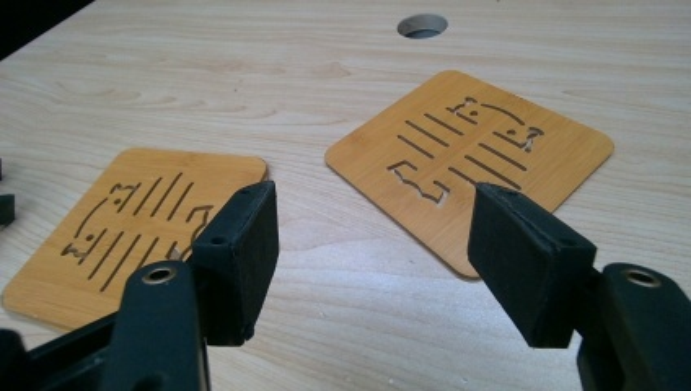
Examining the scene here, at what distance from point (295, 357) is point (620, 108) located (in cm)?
26.6

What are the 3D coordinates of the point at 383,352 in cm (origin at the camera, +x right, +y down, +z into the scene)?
(1.9, 7.7, 17.3)

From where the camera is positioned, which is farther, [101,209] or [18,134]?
[18,134]

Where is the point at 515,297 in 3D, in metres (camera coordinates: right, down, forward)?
(0.039, 0.023, 0.080)

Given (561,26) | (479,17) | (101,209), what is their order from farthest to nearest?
1. (479,17)
2. (561,26)
3. (101,209)

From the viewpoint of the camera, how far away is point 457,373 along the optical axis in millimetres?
162

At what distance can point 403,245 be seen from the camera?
0.677ft

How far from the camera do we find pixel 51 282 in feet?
0.736

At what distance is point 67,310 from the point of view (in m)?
0.210

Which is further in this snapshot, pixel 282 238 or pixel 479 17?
pixel 479 17

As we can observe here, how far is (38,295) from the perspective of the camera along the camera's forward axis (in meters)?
0.220

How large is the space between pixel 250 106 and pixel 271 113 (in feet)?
0.084

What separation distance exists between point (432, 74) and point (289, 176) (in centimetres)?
15.3

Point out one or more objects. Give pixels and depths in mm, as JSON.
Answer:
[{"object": "single coaster", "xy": [468, 153], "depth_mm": 238}]

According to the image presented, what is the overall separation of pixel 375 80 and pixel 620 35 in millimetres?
206

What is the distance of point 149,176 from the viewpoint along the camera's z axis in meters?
0.270

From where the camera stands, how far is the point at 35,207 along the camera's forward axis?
28.3 centimetres

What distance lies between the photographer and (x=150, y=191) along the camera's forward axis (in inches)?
10.24
